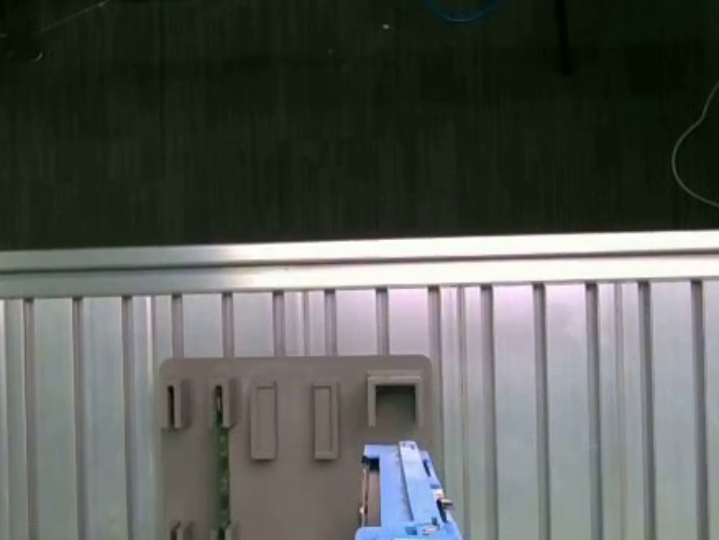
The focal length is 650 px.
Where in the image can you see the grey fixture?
(294,460)

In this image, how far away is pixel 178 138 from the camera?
1357 mm

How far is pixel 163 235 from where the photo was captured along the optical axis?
4.422 feet

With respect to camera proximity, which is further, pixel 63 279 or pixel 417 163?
pixel 417 163

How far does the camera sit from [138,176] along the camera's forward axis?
1.357 metres

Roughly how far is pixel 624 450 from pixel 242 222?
3.259 feet

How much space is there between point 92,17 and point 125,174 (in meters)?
0.334

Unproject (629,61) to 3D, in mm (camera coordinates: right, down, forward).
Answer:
(545, -419, 1328)

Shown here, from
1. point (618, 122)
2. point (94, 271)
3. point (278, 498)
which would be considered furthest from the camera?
point (618, 122)

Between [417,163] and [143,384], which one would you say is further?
[417,163]

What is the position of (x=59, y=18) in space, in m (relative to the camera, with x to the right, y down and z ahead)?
(-0.621, -0.519, 1.385)

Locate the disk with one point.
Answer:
(401, 499)

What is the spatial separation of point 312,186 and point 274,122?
0.499 feet

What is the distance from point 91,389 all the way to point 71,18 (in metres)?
1.141

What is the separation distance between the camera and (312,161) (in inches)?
52.77

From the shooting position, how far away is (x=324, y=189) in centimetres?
133.6

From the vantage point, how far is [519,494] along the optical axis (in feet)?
1.582

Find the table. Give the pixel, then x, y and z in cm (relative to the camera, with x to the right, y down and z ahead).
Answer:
[664,460], at (23.2, 14.5, 48.0)

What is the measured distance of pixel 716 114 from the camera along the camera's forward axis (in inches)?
51.70

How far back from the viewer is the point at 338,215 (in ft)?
4.368
